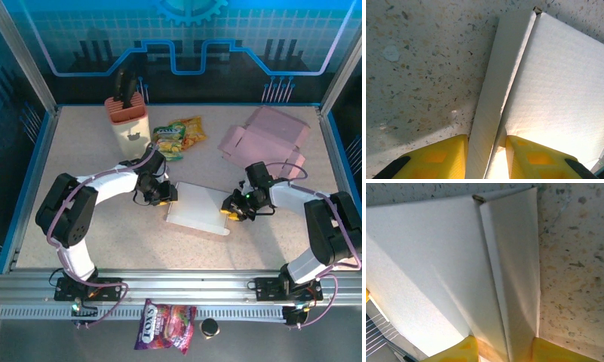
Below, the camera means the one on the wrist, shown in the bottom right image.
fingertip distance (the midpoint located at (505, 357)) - 10 millimeters.
